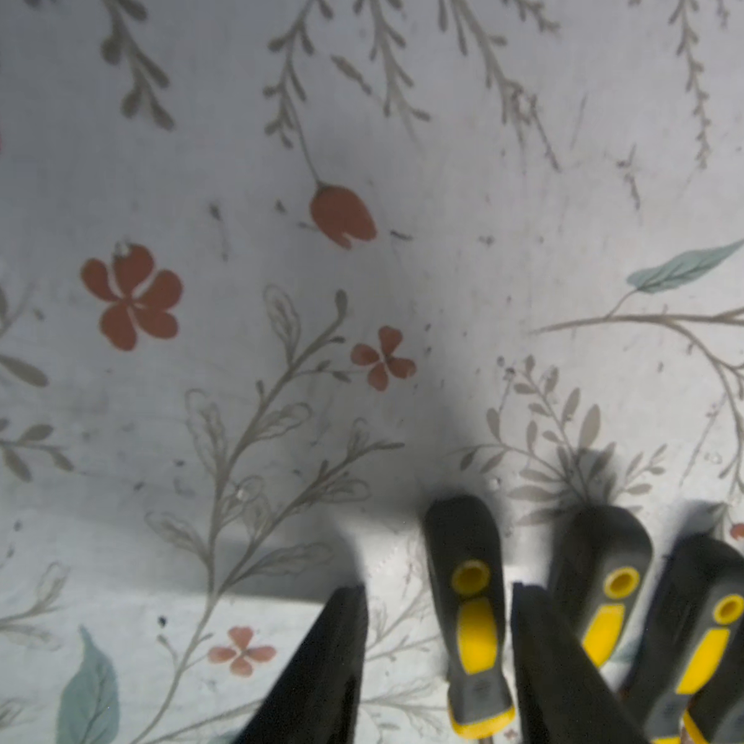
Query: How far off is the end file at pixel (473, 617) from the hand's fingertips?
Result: 1.3 cm.
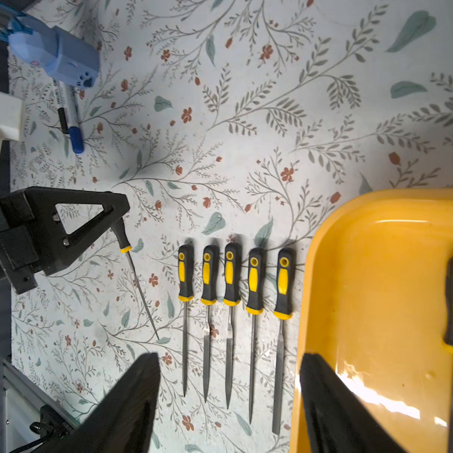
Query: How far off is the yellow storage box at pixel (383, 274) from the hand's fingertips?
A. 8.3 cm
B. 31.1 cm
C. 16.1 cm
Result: C.
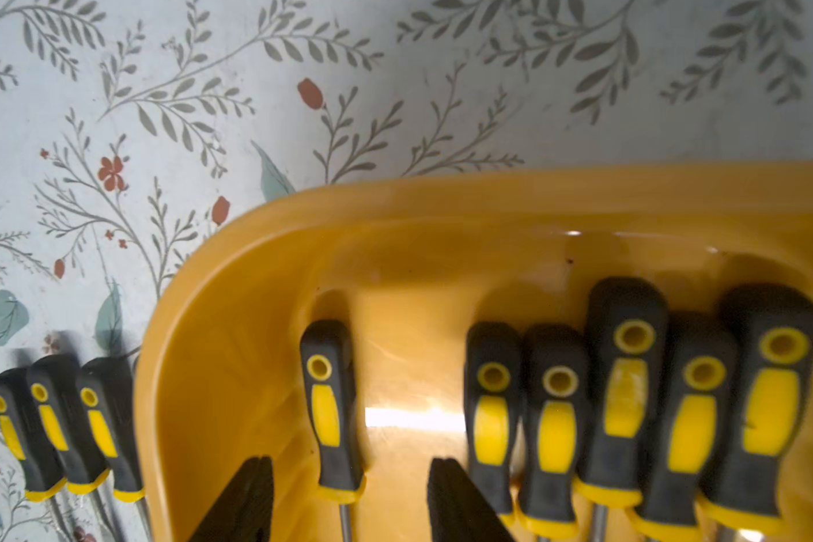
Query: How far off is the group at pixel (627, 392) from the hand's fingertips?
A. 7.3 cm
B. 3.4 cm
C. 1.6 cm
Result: A.
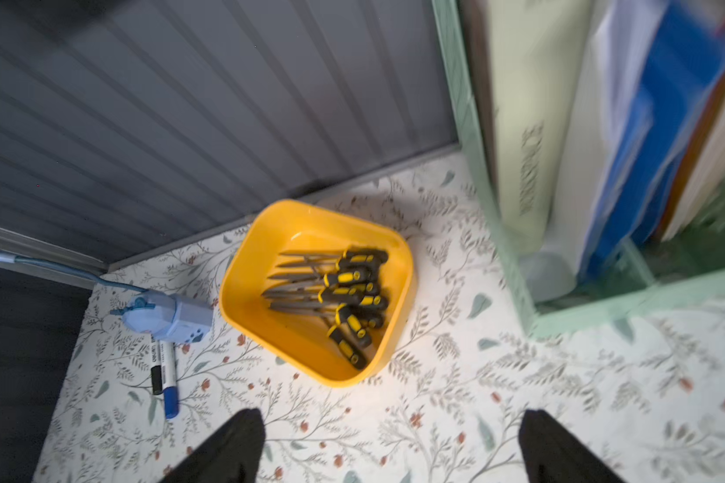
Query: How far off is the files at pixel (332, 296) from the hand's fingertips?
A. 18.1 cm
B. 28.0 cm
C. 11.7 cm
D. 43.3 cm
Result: B.
